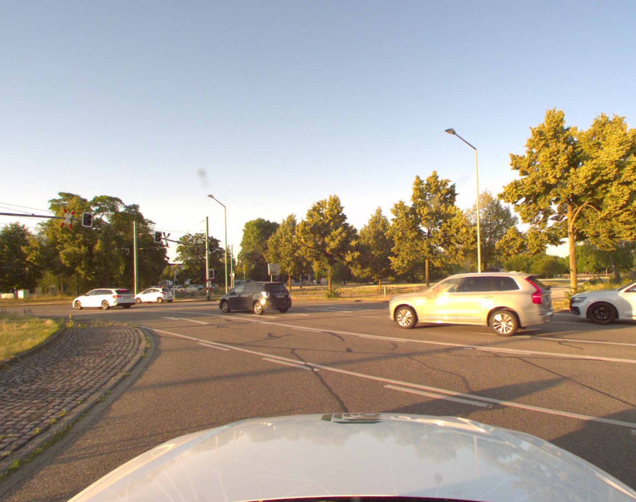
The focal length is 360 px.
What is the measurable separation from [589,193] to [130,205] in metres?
53.4

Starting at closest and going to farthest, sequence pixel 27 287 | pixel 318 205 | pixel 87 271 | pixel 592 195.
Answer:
1. pixel 592 195
2. pixel 318 205
3. pixel 87 271
4. pixel 27 287

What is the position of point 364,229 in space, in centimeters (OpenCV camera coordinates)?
(540, -230, 4049)

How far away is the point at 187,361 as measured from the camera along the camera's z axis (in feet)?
23.2

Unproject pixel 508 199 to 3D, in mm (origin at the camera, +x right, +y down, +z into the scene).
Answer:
(11060, -2904, 20353)

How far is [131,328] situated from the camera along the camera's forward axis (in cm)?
1258

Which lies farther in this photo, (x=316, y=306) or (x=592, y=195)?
(x=316, y=306)

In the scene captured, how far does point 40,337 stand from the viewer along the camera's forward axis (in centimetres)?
937

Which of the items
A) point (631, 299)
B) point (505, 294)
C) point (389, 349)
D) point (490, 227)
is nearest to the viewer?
point (389, 349)

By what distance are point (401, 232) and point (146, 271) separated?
154 ft

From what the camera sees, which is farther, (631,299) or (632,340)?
(631,299)

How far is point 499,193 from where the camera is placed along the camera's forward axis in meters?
20.7

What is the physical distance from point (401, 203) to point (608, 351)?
1890 centimetres

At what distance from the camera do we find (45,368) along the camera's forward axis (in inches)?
258

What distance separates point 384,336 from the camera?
9.73 metres

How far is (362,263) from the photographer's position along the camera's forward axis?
3370 centimetres

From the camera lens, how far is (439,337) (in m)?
9.18

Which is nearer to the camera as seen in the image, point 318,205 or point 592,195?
point 592,195

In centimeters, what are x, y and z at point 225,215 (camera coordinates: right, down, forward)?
(-932, -351, 3882)

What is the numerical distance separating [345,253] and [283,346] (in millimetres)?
25169

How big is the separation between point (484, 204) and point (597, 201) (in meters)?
14.6

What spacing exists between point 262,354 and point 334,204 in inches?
1071

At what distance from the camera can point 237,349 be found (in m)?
8.18
